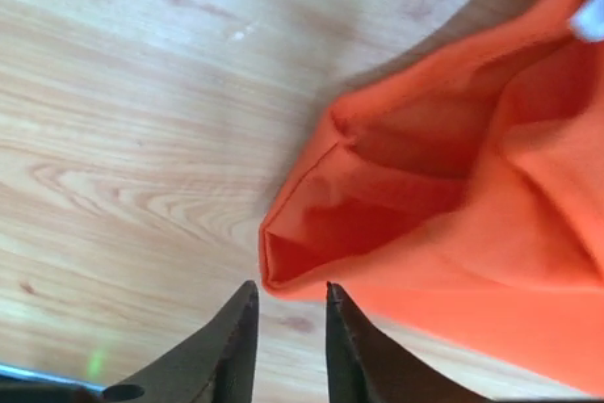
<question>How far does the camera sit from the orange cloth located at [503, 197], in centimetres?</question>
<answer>approx. 14.3 centimetres</answer>
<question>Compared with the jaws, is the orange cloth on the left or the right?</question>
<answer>right</answer>
